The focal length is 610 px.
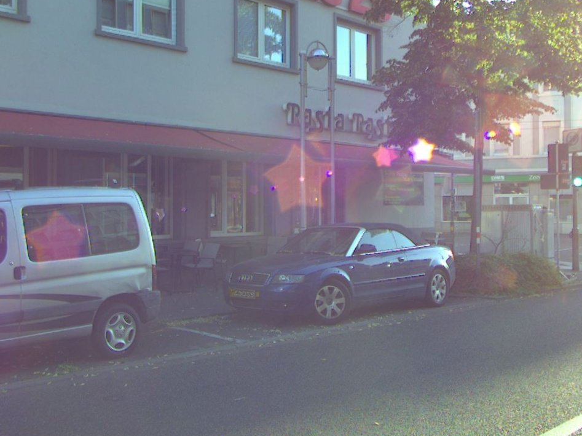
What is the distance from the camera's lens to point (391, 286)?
31.2 ft

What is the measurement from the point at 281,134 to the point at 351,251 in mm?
5832

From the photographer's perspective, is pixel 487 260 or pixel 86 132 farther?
pixel 487 260

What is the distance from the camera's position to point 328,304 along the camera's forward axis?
854 centimetres

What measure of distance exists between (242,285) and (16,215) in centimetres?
365

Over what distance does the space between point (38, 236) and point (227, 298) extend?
2.80 meters

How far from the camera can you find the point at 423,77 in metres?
13.5

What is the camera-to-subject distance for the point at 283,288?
26.7 ft

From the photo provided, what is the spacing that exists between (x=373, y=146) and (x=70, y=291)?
11.3 meters

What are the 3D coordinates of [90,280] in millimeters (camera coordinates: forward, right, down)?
(5920, -2025, 610)

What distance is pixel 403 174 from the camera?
59.0ft

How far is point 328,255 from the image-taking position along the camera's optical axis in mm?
8715

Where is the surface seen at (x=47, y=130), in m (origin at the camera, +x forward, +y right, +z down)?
(8.35, -3.51, -1.21)

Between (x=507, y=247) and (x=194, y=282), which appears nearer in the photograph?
(x=194, y=282)

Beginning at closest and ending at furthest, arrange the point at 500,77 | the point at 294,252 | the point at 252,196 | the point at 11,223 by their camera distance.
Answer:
the point at 11,223
the point at 294,252
the point at 500,77
the point at 252,196

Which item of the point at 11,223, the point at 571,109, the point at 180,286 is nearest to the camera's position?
the point at 11,223

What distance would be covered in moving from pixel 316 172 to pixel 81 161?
6.67 metres

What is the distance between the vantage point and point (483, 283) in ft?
38.8

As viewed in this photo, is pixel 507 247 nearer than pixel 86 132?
No

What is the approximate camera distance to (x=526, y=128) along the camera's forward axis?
137 ft

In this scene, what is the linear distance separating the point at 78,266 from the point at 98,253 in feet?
0.85

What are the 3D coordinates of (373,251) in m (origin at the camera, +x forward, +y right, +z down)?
(9.36, 1.21, 0.48)

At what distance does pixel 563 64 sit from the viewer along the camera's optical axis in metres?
11.5
